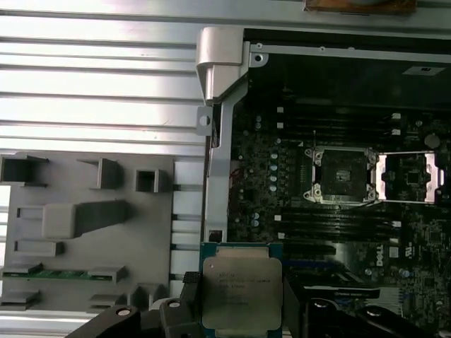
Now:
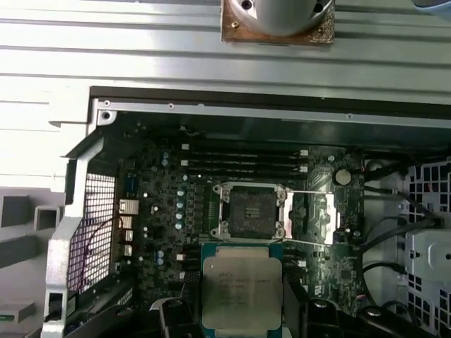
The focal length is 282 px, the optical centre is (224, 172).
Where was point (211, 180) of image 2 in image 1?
[302, 144]
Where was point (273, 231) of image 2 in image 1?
[365, 193]
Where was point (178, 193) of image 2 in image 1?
[272, 156]
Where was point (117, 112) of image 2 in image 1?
[269, 54]
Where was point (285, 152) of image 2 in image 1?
[375, 116]
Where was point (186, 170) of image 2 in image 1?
[279, 134]
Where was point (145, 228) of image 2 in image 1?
[241, 190]
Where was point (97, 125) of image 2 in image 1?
[249, 67]
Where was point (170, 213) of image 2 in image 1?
[263, 177]
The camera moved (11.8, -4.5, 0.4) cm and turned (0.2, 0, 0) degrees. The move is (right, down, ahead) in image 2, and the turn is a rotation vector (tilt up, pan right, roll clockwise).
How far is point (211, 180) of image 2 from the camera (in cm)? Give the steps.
Match in image 1: (302, 144)
Lens distortion: small
Corrected for the turn = (302, 144) rotated by (-0.2, 0, 0) degrees = (302, 145)
Shift in x = 302 - 211 = 91 px
Pixels from centre = 302 - 224 = 78 px
Depth = (focal length × move right - pixels from centre × move ahead) / shift = (282 × 11.8 - 78 × 0.4) / 91 = (3327.6 - 31.2) / 91 = 3296.4 / 91 = 36.2 cm
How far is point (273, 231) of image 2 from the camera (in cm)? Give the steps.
Match in image 1: (365, 193)
Lens distortion: small
Corrected for the turn = (365, 193) rotated by (-0.2, 0, 0) degrees = (365, 194)
Shift in x = 365 - 273 = 92 px
Pixels from centre = 365 - 224 = 141 px
Depth = (focal length × move right - pixels from centre × move ahead) / shift = (282 × 11.8 - 141 × 0.4) / 92 = (3327.6 - 56.4) / 92 = 3271.2 / 92 = 35.6 cm
